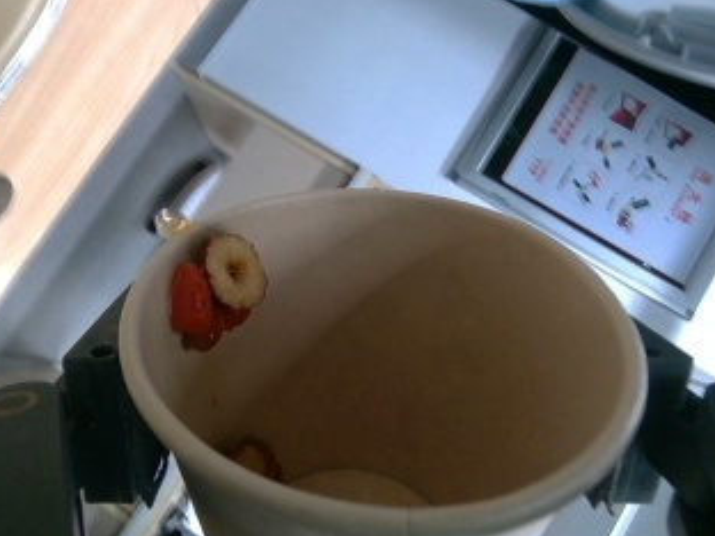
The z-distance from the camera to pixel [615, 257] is 1487 mm.
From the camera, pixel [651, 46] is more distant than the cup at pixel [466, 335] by 61 mm.
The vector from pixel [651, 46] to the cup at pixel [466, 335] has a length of 131 mm.
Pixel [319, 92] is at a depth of 1506 mm.
